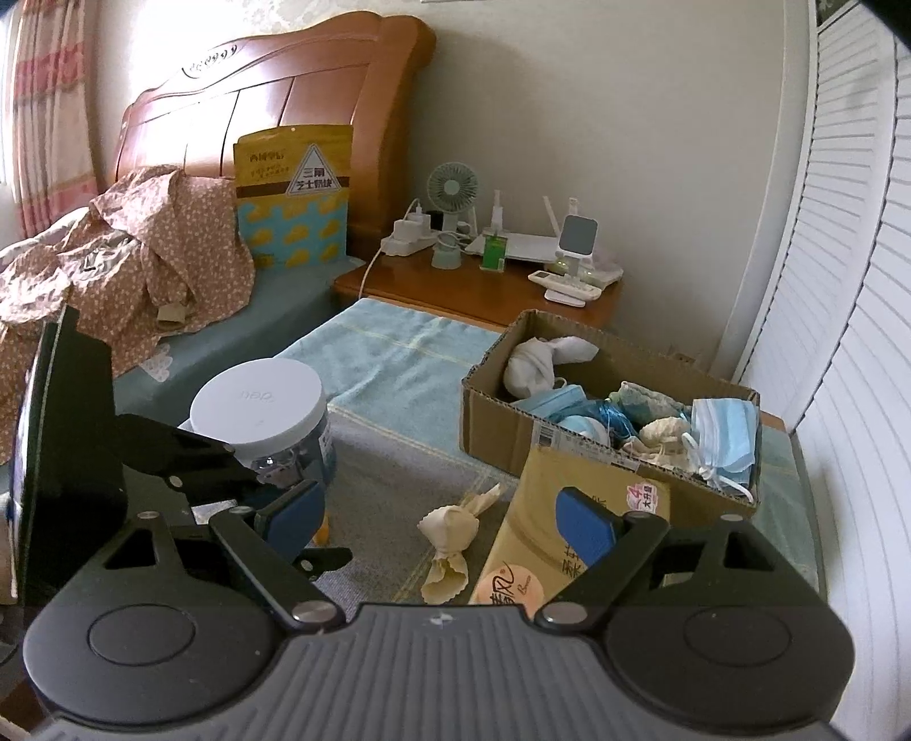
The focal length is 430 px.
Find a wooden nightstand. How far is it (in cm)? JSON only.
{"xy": [470, 294], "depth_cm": 72.3}
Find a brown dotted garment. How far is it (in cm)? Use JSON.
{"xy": [156, 240], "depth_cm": 64.2}
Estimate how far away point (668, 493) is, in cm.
22.7
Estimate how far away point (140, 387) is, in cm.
53.3
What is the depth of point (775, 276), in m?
0.637
